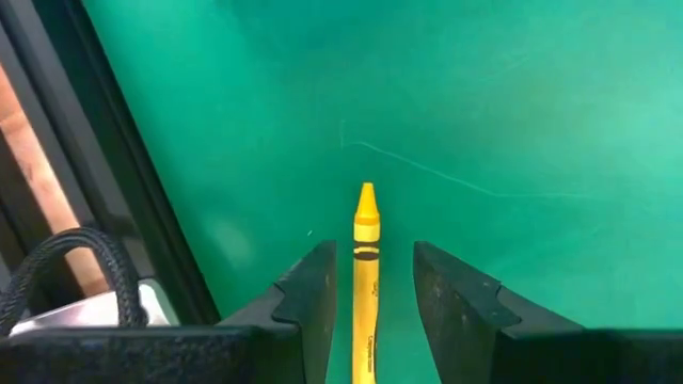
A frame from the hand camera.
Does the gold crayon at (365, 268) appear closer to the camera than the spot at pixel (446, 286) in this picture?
no
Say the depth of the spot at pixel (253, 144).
120 millimetres
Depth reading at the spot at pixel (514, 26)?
103 millimetres
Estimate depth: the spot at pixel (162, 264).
120 millimetres
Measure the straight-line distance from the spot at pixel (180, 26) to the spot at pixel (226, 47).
17 millimetres
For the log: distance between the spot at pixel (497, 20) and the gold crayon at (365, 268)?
86 millimetres
